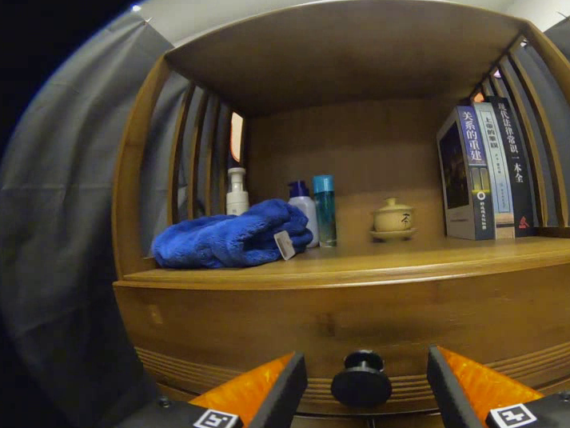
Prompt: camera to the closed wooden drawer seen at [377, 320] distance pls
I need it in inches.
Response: Roughly 6.8 in

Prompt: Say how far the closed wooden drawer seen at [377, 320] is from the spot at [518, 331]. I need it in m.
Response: Roughly 0.124 m

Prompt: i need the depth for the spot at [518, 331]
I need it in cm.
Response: Roughly 12.5 cm

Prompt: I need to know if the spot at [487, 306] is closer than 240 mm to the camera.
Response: Yes

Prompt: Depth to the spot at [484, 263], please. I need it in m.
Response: Roughly 0.151 m

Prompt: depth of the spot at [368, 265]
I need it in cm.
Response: Roughly 21.0 cm

